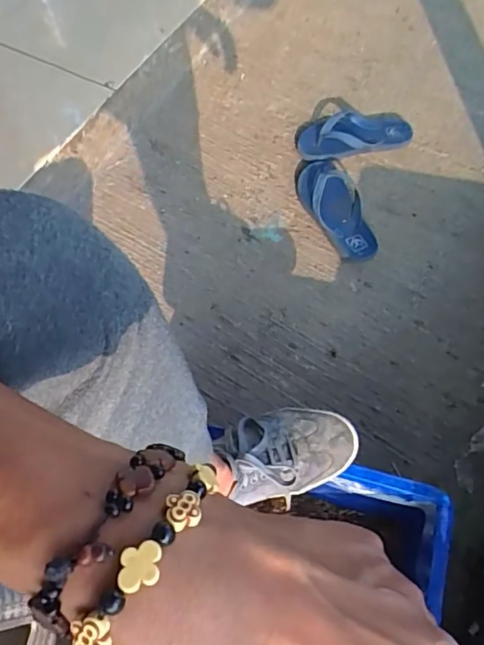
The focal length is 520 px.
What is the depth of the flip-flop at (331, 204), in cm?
105.2
